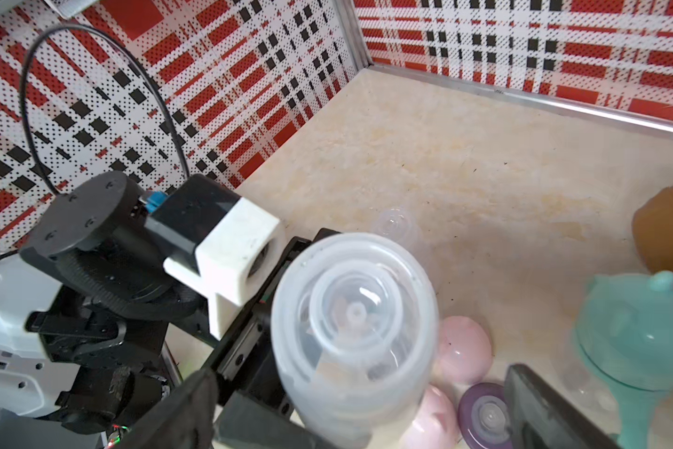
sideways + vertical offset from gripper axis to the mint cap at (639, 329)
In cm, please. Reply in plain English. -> To line the gripper up with the mint cap at (639, 329) in its own frame, it should move 17.6 cm to the right and 6.1 cm down.
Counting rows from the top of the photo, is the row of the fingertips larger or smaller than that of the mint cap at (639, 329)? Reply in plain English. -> The row number is larger for the fingertips.
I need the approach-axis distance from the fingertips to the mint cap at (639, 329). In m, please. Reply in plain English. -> The gripper's remaining advance to be level with the mint cap at (639, 329) is 0.087 m.
